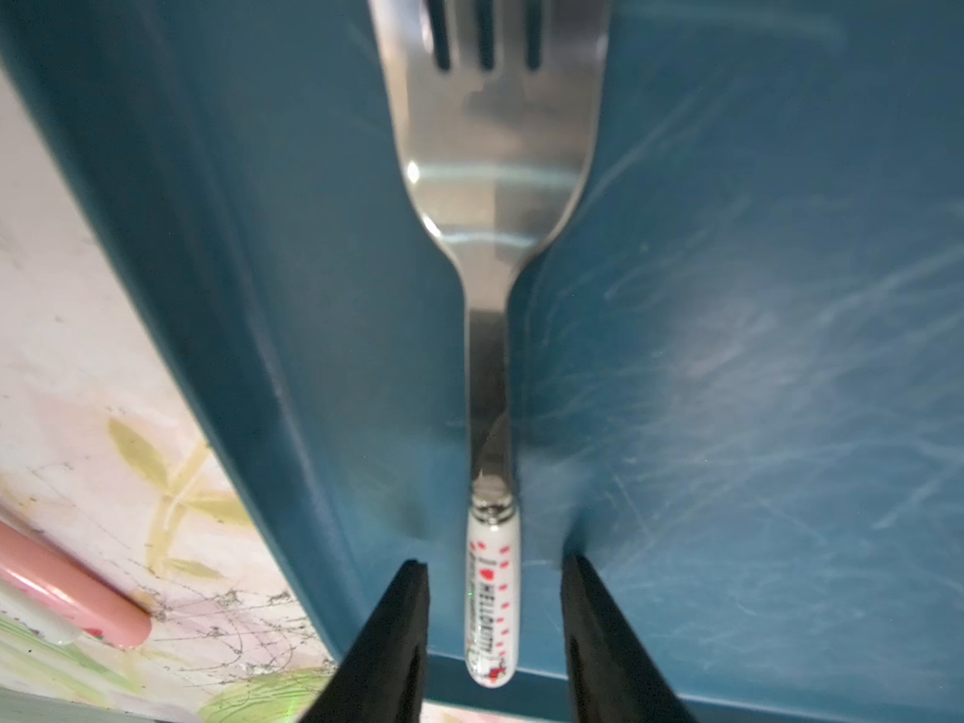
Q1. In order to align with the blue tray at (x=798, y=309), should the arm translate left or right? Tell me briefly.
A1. I'd say right.

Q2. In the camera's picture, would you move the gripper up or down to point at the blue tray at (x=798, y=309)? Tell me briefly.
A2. The answer is up.

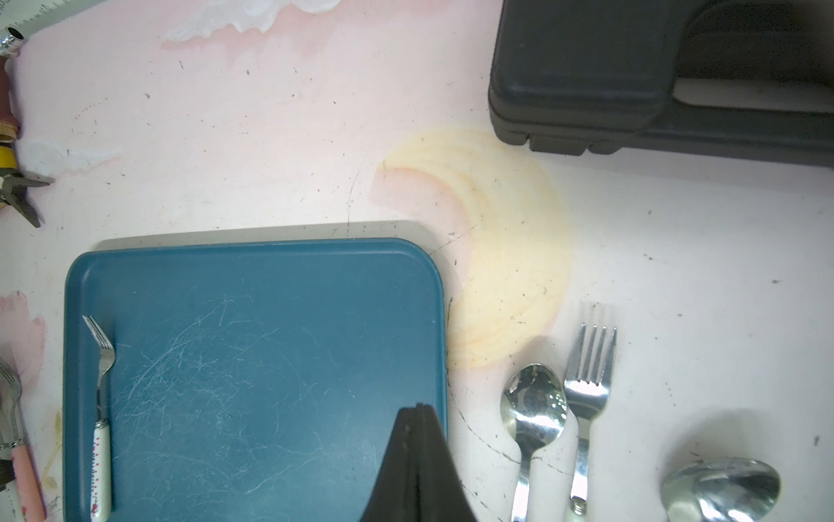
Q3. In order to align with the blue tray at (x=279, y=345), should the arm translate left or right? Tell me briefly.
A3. I'd say left.

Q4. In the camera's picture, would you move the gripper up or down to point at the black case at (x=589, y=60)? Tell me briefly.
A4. The answer is up.

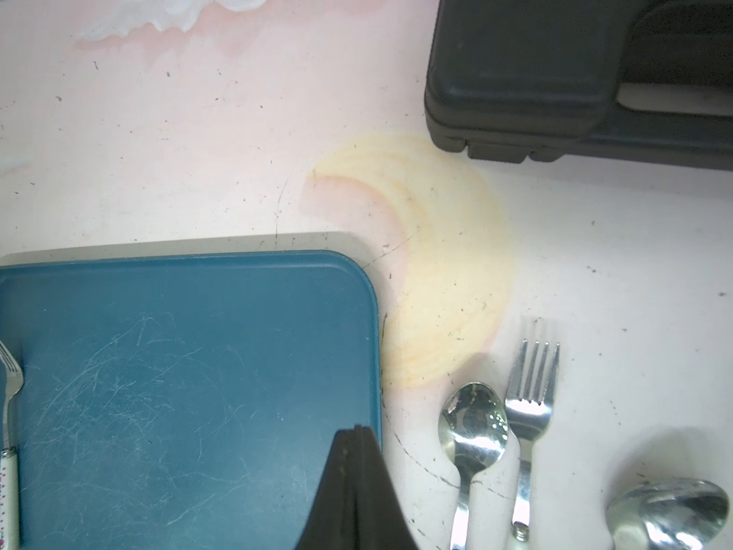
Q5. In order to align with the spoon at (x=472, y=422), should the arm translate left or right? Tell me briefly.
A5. I'd say right.

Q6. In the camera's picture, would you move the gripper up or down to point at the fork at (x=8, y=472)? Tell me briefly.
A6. The answer is down.

